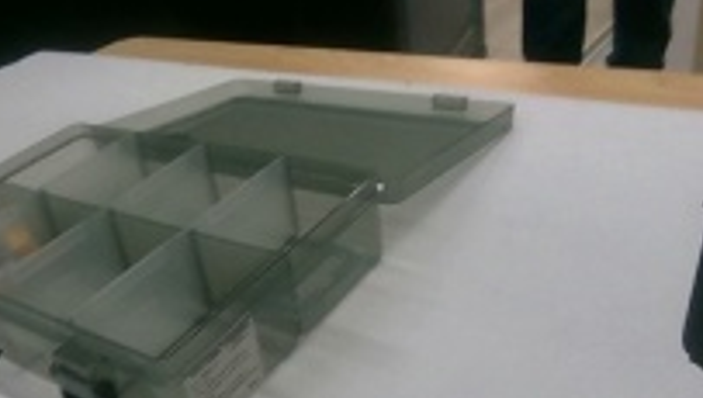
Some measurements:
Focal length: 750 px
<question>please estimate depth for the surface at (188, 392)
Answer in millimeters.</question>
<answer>229 mm</answer>
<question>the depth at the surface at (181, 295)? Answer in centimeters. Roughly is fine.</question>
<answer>29 cm</answer>
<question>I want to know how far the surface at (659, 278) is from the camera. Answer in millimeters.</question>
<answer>297 mm</answer>
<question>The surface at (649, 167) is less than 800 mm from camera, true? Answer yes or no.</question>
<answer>yes</answer>
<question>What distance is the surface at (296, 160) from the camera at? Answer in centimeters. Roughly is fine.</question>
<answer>33 cm</answer>
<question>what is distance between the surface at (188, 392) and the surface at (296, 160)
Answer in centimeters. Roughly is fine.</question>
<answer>13 cm</answer>
